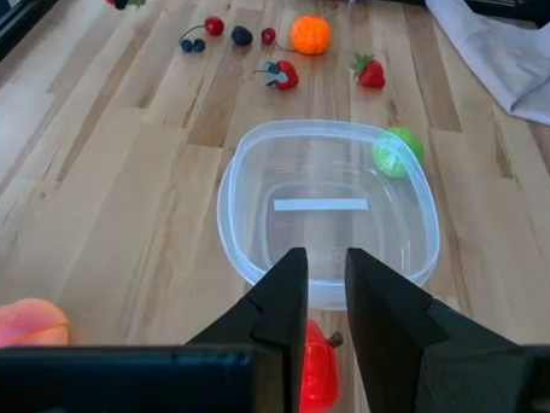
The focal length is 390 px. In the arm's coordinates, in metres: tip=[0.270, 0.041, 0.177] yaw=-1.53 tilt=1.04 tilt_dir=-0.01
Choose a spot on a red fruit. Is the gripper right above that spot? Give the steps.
Red fruit: pixel (368, 69)
Spot straight below the gripper: (285, 412)
Gap right in the image ≈ 0.089 m
Gap up in the image ≈ 0.365 m
Image right, in the arm's axes = (cos(yaw), sin(yaw)) = (cos(-1.53), sin(-1.53)) = (0.041, -0.999)
Image up, in the arm's axes = (-sin(yaw), cos(yaw)) = (0.999, 0.041)
Move = gap right × image right + gap up × image up = 0.089 × (0.041, -0.999) + 0.365 × (0.999, 0.041) = (0.368, -0.074) m
Goal = tip + move = (0.270, 0.041) + (0.368, -0.074) = (0.638, -0.033) m
Length of the move = √(0.368² + (-0.074)²) = 0.375 m
Lined up (within 0.02 m)? 0.375 ≥ 0.02, so no
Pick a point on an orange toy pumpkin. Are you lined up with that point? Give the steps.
Orange toy pumpkin: pixel (311, 35)
Spot straight below the gripper: (285, 412)
Gap right in the image ≈ 0.020 m
Gap up in the image ≈ 0.418 m
Image right, in the arm's axes = (cos(yaw), sin(yaw)) = (cos(-1.53), sin(-1.53)) = (0.041, -0.999)
Image up, in the arm's axes = (-sin(yaw), cos(yaw)) = (0.999, 0.041)
Move = gap right × image right + gap up × image up = 0.020 × (0.041, -0.999) + 0.418 × (0.999, 0.041) = (0.418, -0.003) m
Goal = tip + move = (0.270, 0.041) + (0.418, -0.003) = (0.688, 0.038) m
Length of the move = √(0.418² + (-0.003)²) = 0.418 m
Lined up (within 0.02 m)? 0.418 ≥ 0.02, so no
